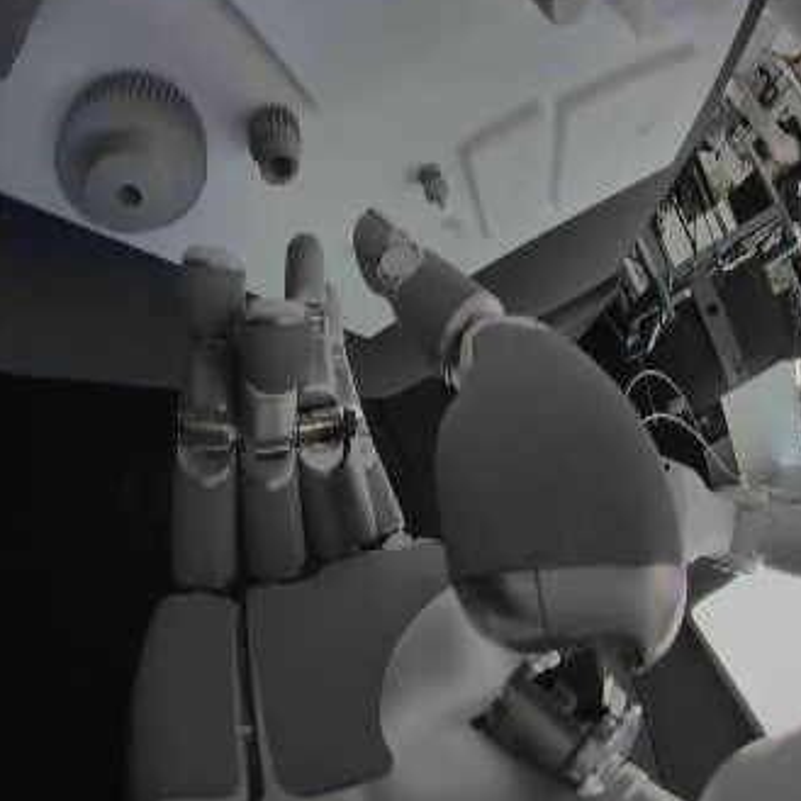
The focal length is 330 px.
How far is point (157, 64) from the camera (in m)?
0.074
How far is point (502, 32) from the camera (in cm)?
10.8
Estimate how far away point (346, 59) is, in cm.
9.7
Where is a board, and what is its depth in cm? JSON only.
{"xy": [349, 15], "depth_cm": 8.3}
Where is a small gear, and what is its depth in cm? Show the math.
Location: (276, 137)
Edge pixels: (273, 105), (273, 183)
Size in the image = 183 - 105 = 78 px
True size: about 2.7 cm
Distance from the camera = focal length * true size / size in the image = 330 * 2.7 / 78 = 11.4 cm
